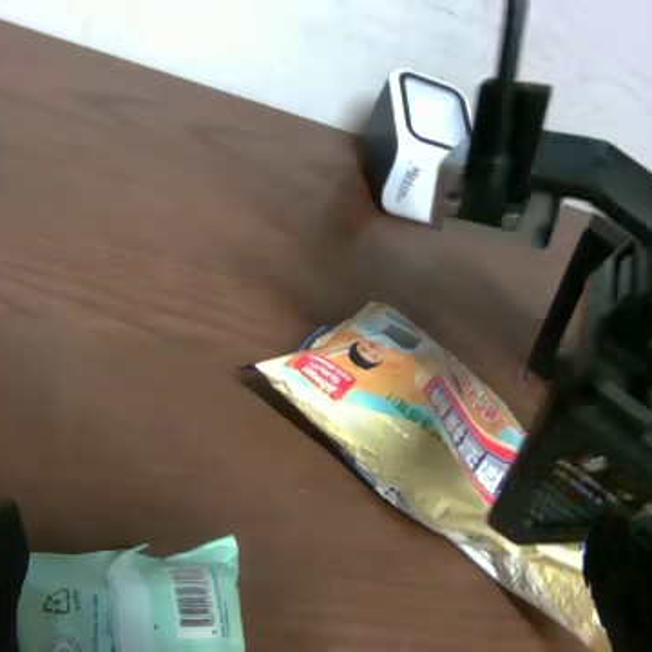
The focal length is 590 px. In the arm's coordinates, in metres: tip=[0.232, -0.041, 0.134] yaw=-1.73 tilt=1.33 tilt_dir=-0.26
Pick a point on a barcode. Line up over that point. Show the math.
Barcode: at (192, 580)
Spot straight below the gripper: below the image
Error right in the image ≈ 0.009 m
Error up in the image ≈ 0.048 m
Image right, in the arm's axes = (cos(yaw), sin(yaw)) = (cos(-1.73), sin(-1.73)) = (-0.159, -0.987)
Image up, in the arm's axes = (-sin(yaw), cos(yaw)) = (0.987, -0.159)
Move = error right * image right + error up * image up = 0.009 * (-0.159, -0.987) + 0.048 * (0.987, -0.159) = (0.046, -0.017) m
Target = tip + move = (0.232, -0.041) + (0.046, -0.017) = (0.278, -0.058) m
Distance to move = sqrt(0.046^2 + (-0.017)^2) = 0.049 m
Lined up before moving (within 0.02 m)? 0.049 >= 0.02, so no
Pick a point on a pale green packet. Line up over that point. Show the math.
Pale green packet: at (111, 600)
Spot straight below the gripper: below the image
Error right in the image ≈ -0.018 m
Error up in the image ≈ 0.035 m
Image right, in the arm's axes = (cos(yaw), sin(yaw)) = (cos(-1.73), sin(-1.73)) = (-0.159, -0.987)
Image up, in the arm's axes = (-sin(yaw), cos(yaw)) = (0.987, -0.159)
Move = error right * image right + error up * image up = -0.018 * (-0.159, -0.987) + 0.035 * (0.987, -0.159) = (0.037, 0.012) m
Target = tip + move = (0.232, -0.041) + (0.037, 0.012) = (0.269, -0.029) m
Distance to move = sqrt(0.037^2 + 0.012^2) = 0.039 m
Lined up before moving (within 0.02 m)? 0.039 >= 0.02, so no
